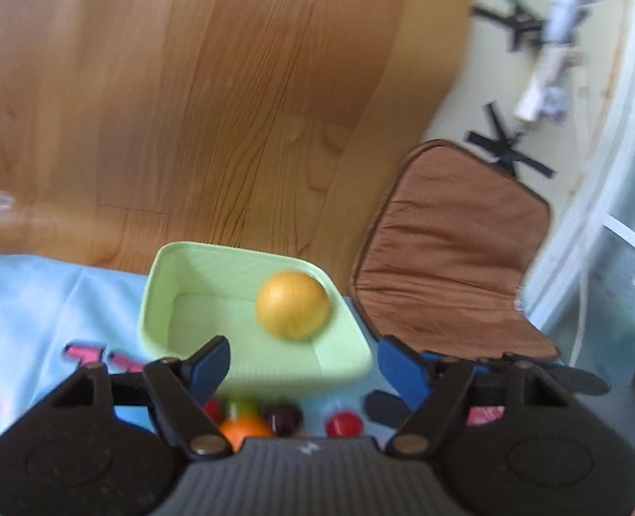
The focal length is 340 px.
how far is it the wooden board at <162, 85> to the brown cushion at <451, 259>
17.3 inches.
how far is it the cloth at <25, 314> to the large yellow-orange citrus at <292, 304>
9.5 inches.
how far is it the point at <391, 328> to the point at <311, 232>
5.9 inches.
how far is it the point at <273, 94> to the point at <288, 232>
6.6 inches.
